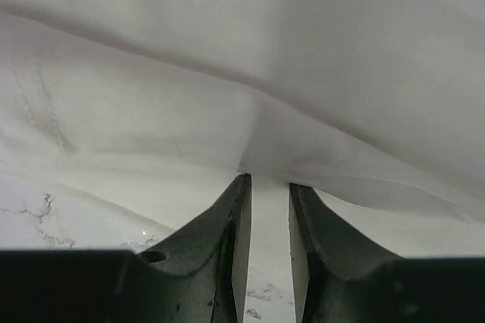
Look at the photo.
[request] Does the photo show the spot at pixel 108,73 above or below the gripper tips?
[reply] above
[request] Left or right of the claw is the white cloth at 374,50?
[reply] right
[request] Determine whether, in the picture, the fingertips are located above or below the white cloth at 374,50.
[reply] below
